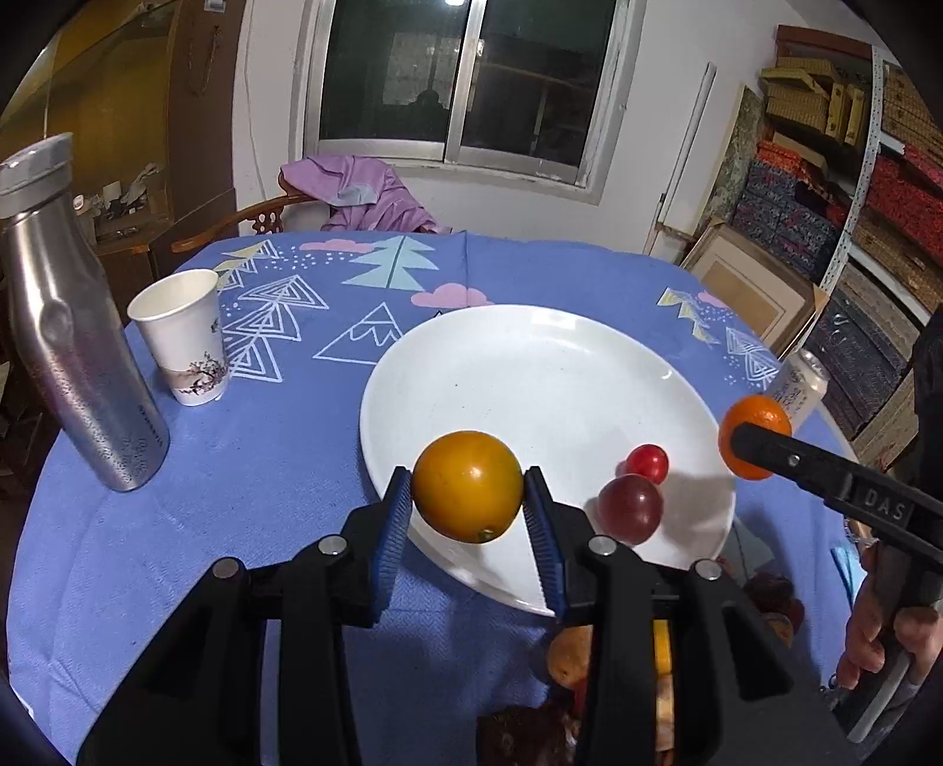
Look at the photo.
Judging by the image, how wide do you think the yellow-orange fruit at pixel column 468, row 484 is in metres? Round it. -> 0.03
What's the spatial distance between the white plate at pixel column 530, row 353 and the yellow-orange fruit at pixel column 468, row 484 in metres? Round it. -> 0.21
